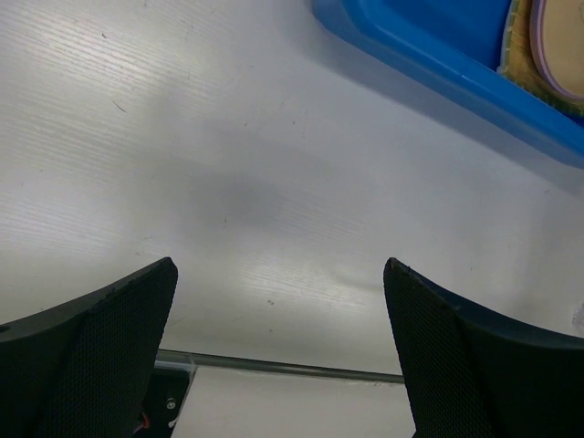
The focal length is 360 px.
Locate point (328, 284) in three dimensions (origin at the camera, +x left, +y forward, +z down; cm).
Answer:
(-4.5, 45.1, 7.8)

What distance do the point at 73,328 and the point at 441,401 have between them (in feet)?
0.297

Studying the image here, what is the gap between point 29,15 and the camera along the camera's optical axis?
0.905ft

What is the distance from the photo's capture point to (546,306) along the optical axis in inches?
24.20

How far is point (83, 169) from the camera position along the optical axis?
1.057ft

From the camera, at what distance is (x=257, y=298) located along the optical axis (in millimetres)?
426

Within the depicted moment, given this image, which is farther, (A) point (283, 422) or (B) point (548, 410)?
(A) point (283, 422)

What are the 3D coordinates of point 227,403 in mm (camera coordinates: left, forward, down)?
(83, 457, 233)

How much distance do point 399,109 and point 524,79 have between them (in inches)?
6.37

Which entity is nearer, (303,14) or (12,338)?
(12,338)

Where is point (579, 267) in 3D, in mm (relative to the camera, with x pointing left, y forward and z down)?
(-495, 610, 78)

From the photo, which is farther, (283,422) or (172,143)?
(283,422)

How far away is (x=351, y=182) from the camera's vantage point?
16.30 inches

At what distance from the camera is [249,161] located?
0.368 metres

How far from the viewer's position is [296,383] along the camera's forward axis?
48.2 centimetres

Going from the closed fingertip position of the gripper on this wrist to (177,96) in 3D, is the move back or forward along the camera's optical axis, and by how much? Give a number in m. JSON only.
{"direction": "forward", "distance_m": 0.178}

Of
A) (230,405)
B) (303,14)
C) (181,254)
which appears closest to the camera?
(303,14)

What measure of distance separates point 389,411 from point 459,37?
0.534 meters

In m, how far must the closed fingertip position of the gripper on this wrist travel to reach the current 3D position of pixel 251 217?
0.244

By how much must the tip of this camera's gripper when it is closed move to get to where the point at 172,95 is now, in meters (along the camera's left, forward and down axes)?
(0.103, 0.176, -0.133)

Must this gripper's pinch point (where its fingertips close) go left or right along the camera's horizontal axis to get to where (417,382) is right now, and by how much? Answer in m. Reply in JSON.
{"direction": "right", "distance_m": 0.044}

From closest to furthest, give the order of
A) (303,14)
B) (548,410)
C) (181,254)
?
(548,410) → (303,14) → (181,254)

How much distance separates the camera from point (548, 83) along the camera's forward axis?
41.9cm

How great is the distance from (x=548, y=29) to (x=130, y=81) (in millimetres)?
456

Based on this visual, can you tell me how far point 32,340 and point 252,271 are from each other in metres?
0.346

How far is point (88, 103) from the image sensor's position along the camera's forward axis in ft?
1.007

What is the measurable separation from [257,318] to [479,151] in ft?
1.155
